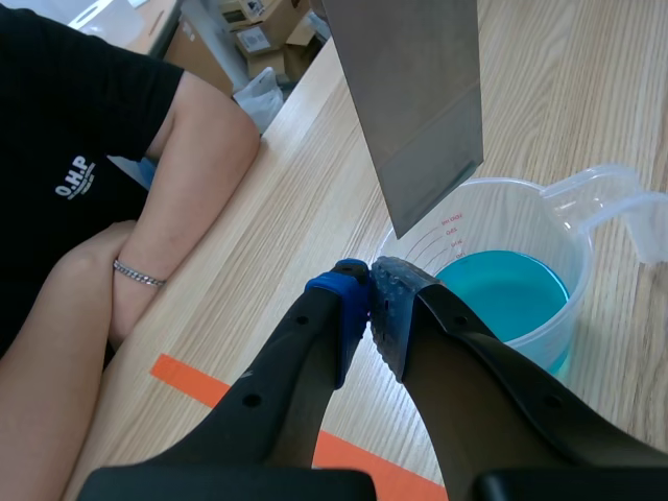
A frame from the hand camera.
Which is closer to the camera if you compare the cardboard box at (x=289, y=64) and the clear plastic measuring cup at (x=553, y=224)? The clear plastic measuring cup
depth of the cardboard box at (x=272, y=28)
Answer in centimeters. 182.2 centimetres
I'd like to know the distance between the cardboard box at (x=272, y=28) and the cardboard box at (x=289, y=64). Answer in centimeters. 16.4 centimetres
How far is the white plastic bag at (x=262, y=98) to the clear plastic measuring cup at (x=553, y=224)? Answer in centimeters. 185.5 centimetres
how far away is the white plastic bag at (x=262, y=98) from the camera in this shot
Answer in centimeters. 184.4 centimetres
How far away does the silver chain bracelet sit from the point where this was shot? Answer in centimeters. 40.7 centimetres
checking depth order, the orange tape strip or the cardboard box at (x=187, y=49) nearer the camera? The orange tape strip
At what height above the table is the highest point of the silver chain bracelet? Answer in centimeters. 3.9 centimetres
